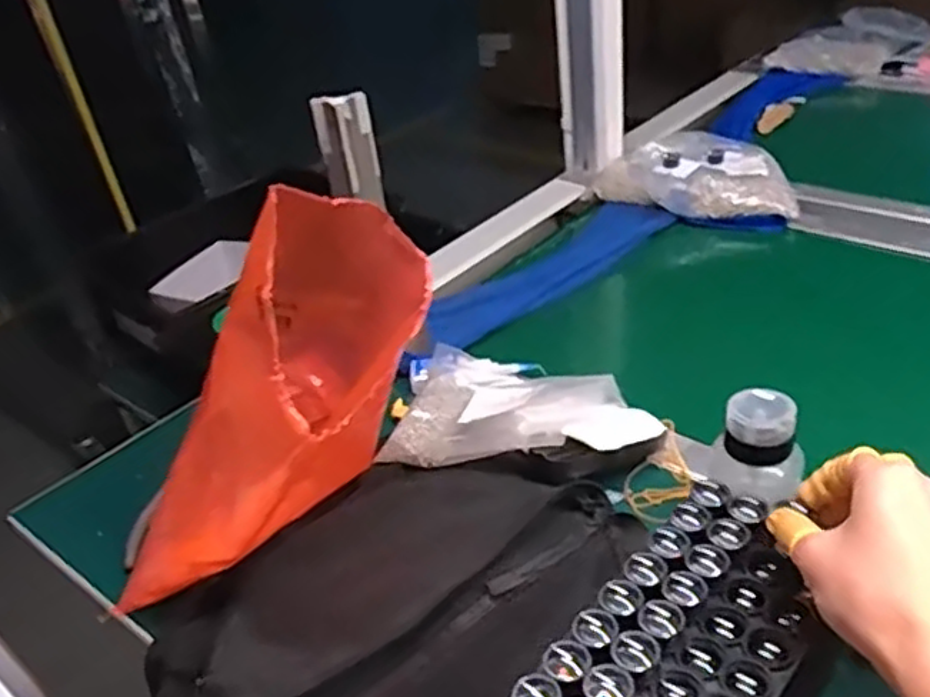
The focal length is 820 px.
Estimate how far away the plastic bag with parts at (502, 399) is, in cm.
70.0
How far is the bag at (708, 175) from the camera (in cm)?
105.3
